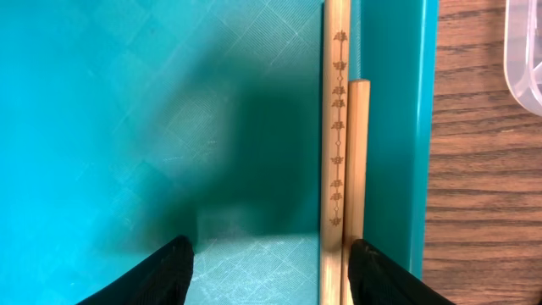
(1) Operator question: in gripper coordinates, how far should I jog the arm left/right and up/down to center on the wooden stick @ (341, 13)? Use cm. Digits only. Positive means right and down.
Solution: 2.2, -7.4
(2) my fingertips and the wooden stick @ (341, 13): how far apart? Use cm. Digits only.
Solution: 8.0
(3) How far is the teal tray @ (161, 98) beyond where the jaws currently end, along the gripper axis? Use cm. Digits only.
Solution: 1.9
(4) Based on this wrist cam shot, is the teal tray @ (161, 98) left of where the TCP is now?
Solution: Yes
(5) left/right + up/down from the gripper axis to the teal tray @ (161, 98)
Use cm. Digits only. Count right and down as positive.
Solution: -3.6, -4.8
